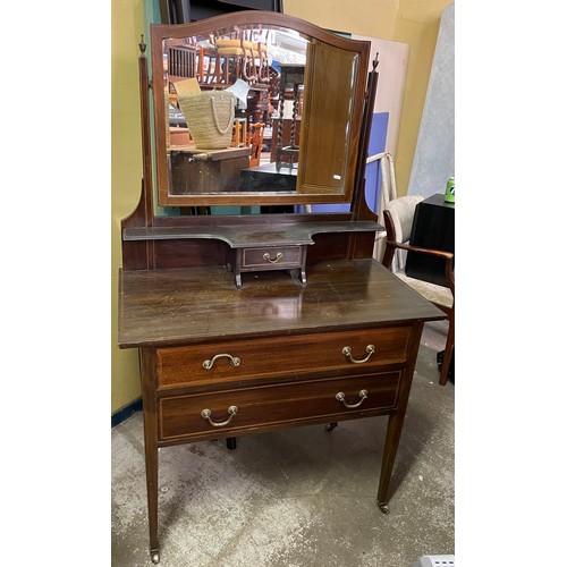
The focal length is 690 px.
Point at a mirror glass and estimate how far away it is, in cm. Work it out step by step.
Pixel: (256, 113)
Edge pixels: (154, 109), (361, 118)
Size in pixels = √((361 - 154)² + (118 - 109)²) = 207 px
Real size ≈ 71.0 cm
Distance = focal length × real size / size in pixels = 690 × 71.0 / 207 = 236.7 cm
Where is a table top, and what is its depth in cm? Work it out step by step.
Pixel: (261, 302)
Edge pixels: (118, 309), (438, 309)
Size in pixels = 438 - 118 = 320 px
Real size ≈ 104.6 cm
Distance = focal length × real size / size in pixels = 690 × 104.6 / 320 = 225.5 cm
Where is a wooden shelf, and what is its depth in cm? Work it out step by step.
Pixel: (252, 233)
Edge pixels: (123, 237), (383, 228)
Size in pixels = √((383 - 123)² + (237 - 228)²) = 260 px
Real size ≈ 89.4 cm
Distance = focal length × real size / size in pixels = 690 × 89.4 / 260 = 237.3 cm
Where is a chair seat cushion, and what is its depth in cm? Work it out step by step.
Pixel: (429, 290)
Edge pixels: (396, 273), (453, 302)
Size in pixels = √((453 - 396)² + (302 - 273)²) = 64 px
Real size ≈ 31.5 cm
Distance = focal length × real size / size in pixels = 690 × 31.5 / 64 = 339.6 cm
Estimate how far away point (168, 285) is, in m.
2.303
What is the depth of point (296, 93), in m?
2.392
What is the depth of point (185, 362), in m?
2.088
